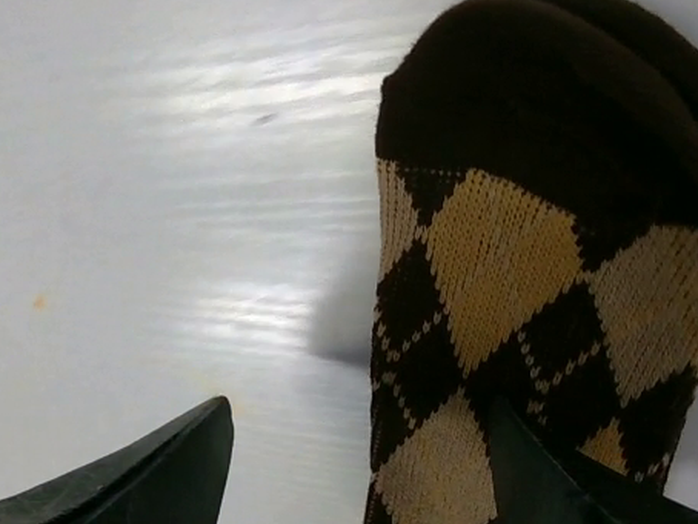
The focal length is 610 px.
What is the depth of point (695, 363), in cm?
12.4
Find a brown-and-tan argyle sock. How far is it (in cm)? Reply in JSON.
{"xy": [568, 180], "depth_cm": 11.9}
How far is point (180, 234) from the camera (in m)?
0.164
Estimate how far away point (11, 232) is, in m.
0.183
